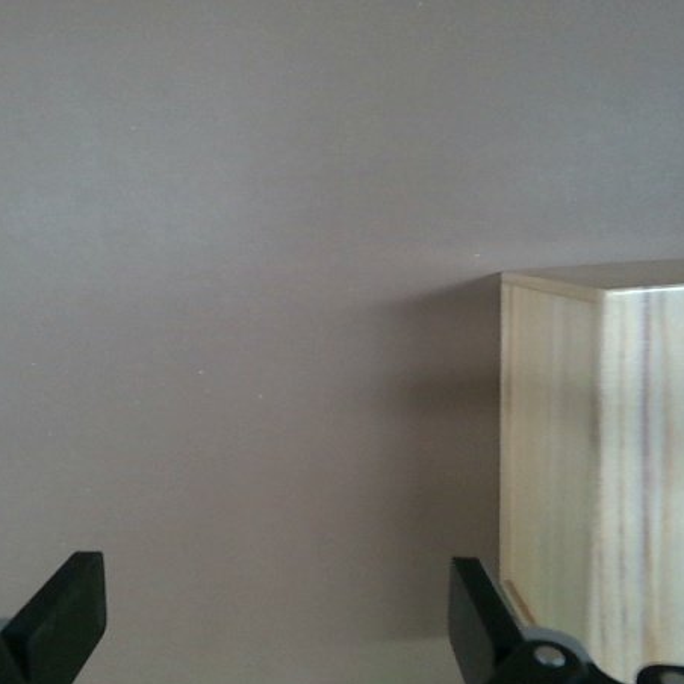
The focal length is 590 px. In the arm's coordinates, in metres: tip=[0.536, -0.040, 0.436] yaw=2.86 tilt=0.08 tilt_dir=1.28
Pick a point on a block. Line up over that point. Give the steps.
Block: at (648, 530)
Spot straight below the gripper: (305, 356)
Error right in the image ≈ 0.246 m
Error up in the image ≈ -0.099 m
Image right, in the arm's axes = (cos(yaw), sin(yaw)) = (cos(2.86), sin(2.86)) = (-0.961, 0.278)
Image up, in the arm's axes = (-sin(yaw), cos(yaw)) = (-0.278, -0.961)
Move = error right × image right + error up × image up = 0.246 × (-0.961, 0.278) + (-0.099) × (-0.278, -0.961) = (-0.209, 0.164) m
Goal = tip + move = (0.536, -0.040) + (-0.209, 0.164) = (0.327, 0.124) m
Length of the move = √((-0.209)² + 0.164²) = 0.266 m
Lined up before the move (within 0.02 m)? 0.266 ≥ 0.02, so no
